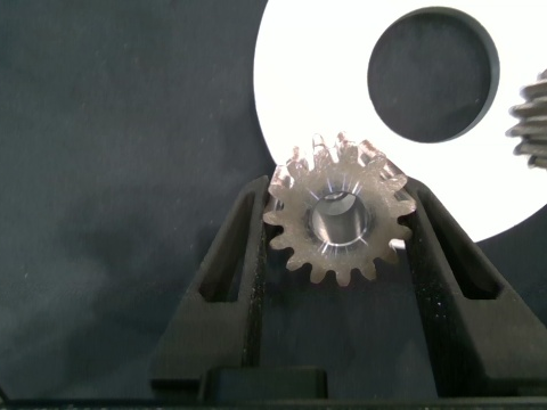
point [111, 97] ↔ the white disc seen at [305, 103] distance: 8 centimetres
the white disc seen at [305, 103] depth value: 14 centimetres
point [218, 126] range from camera: 15 centimetres
depth reading for point [138, 281]: 17 centimetres
point [367, 302] distance from point [217, 139]: 10 centimetres
